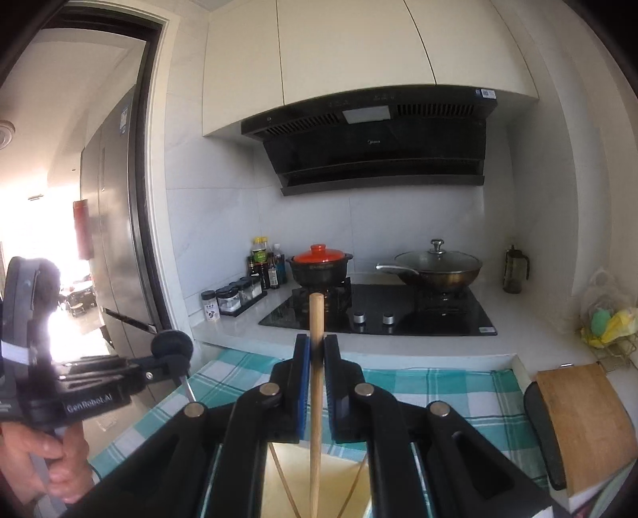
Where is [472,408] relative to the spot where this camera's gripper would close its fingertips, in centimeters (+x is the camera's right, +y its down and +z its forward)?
(33.2, 24.5, 25.5)

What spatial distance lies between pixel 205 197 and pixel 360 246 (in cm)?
70.3

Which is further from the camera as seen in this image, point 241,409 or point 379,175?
point 379,175

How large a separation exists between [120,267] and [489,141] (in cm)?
171.8

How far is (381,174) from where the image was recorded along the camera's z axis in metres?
0.896

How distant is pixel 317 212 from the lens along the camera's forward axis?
1.125 meters

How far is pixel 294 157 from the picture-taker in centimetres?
91.8

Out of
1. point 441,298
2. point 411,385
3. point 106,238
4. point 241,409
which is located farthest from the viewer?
point 106,238

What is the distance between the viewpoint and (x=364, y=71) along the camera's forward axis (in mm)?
547

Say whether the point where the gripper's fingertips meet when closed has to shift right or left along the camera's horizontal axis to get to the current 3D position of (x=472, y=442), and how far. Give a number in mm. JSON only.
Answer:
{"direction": "right", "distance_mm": 45}

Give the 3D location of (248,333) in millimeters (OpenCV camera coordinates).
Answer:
(-211, 183, 746)

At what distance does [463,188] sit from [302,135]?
70.4cm

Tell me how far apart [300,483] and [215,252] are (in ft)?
2.896

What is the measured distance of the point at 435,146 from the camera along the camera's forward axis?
28.87 inches

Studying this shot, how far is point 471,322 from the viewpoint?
2.027ft

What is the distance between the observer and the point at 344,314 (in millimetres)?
796

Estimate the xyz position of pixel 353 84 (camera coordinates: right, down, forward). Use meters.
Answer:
(0.118, -0.583, 0.574)

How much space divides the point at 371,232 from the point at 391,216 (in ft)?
0.377

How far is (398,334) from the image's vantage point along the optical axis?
0.639 m

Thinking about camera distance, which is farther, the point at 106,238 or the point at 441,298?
the point at 106,238

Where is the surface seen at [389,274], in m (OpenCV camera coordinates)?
(0.334, -0.005, 1.069)

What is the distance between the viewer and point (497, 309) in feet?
2.174

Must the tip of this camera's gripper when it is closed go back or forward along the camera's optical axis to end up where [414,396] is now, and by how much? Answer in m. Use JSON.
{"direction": "forward", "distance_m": 0.339}

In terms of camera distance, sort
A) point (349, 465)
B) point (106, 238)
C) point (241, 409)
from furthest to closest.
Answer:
1. point (106, 238)
2. point (349, 465)
3. point (241, 409)

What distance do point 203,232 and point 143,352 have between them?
27.34 inches

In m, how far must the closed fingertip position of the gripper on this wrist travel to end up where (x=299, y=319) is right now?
0.683
